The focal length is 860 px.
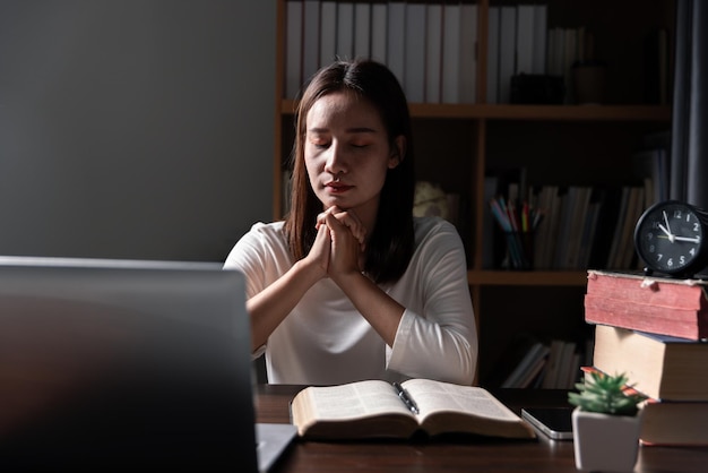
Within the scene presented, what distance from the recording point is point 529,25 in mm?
2490

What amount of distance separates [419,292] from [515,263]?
76 centimetres

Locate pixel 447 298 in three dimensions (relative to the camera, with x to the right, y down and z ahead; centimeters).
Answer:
(18, 12, 163)

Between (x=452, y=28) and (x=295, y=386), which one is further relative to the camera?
(x=452, y=28)

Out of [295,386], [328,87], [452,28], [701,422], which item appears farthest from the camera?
[452,28]

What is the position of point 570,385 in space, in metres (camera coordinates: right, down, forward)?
(0.63, 0.43, 2.51)

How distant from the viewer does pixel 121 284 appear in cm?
74

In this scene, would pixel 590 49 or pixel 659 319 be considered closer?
pixel 659 319

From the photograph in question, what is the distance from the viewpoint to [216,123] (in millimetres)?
2781

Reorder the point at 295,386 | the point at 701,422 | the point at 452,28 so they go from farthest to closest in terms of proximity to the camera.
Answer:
the point at 452,28 > the point at 295,386 > the point at 701,422

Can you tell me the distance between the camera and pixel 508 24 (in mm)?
2490

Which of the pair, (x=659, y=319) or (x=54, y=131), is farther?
(x=54, y=131)

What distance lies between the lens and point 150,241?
109 inches

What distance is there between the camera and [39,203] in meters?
2.76

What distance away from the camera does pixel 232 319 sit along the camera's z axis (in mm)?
721

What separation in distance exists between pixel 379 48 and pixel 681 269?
4.90 ft

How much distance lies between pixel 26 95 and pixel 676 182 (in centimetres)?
200

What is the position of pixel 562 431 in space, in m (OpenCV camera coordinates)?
(0.26, 0.24, 1.07)

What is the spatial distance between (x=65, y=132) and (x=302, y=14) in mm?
898

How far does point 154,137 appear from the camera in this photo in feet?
9.09

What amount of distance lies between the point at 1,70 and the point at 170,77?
54 centimetres

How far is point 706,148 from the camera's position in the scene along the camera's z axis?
2172 millimetres

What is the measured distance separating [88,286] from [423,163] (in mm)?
2048
